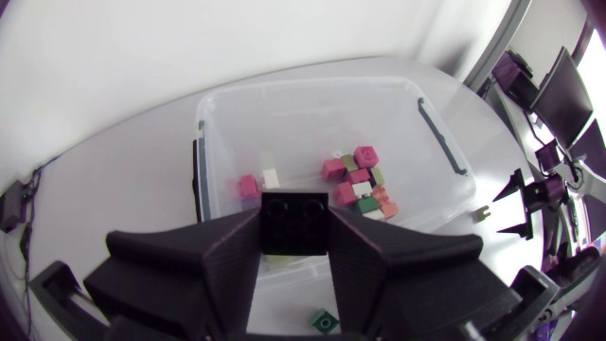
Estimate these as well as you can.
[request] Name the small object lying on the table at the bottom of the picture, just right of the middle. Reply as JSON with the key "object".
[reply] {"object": "dark green toy brick"}
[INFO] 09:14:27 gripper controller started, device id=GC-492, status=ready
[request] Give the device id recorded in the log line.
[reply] GC-492
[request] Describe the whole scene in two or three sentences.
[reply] A clear plastic bin holding a handful of pink, white, green and orange toy bricks sits on a white table. The black parts of a gripper fill the lower part of the view, and a few bricks lie on the table outside the bin. Monitors and other equipment are visible at the right edge.
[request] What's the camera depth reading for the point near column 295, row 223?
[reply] 9.6 cm
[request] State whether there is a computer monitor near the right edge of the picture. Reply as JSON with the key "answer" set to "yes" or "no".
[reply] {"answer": "yes"}
